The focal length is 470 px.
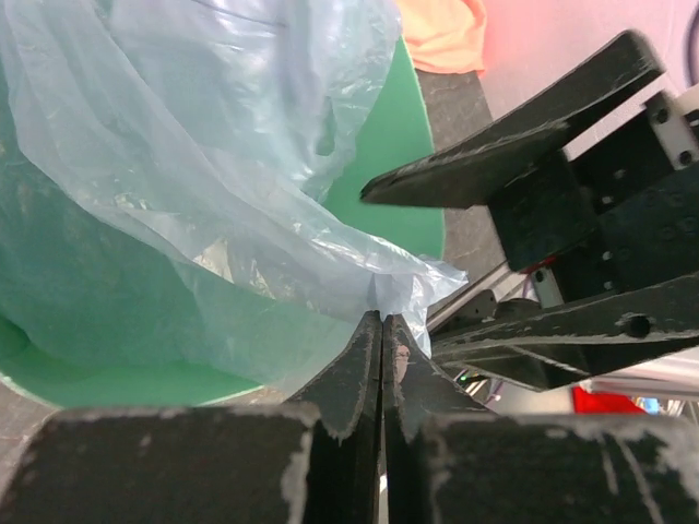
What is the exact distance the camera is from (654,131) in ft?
0.593

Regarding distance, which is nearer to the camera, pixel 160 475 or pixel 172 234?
pixel 160 475

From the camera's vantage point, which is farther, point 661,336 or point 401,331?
point 661,336

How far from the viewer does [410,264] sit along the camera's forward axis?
0.156 m

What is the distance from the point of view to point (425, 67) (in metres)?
0.646

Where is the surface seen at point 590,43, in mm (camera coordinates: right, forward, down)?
(342, 639, -311)

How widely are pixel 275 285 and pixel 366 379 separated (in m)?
0.083

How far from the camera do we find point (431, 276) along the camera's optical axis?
0.156m

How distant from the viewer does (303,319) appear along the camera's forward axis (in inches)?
7.72

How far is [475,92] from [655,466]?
2.545 feet

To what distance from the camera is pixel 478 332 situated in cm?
17.0

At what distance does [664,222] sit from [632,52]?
0.065m

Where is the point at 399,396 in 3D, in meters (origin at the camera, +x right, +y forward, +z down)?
(0.009, 0.082, 0.024)

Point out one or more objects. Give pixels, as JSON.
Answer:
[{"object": "trash bag", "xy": [169, 164]}]

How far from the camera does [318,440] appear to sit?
3.8 centimetres

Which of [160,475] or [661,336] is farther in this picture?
[661,336]

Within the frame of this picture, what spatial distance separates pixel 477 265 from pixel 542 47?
346mm

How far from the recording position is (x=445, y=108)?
0.678m
